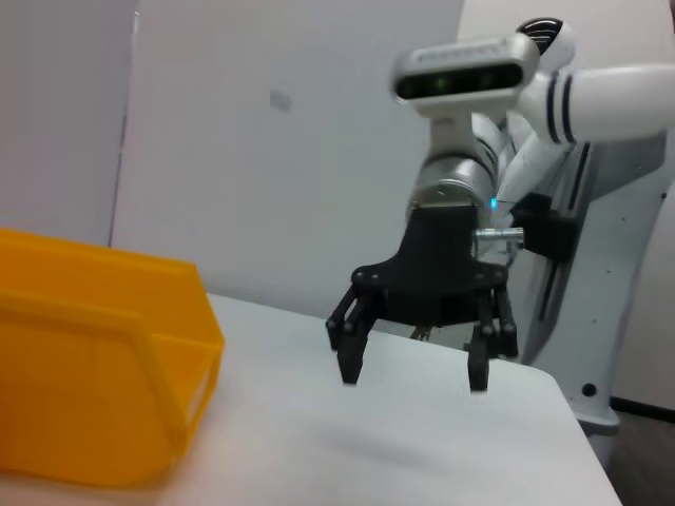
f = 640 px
Measured in 3D, the distance from the surface at (x=624, y=463) to the surface at (x=619, y=149) is 44.3 inches.
Depth-wise, of the surface at (x=624, y=463) and the surface at (x=584, y=419), the nearer is the surface at (x=584, y=419).
Between the surface at (x=233, y=195) and the surface at (x=134, y=148), the distance is 5.7 inches.
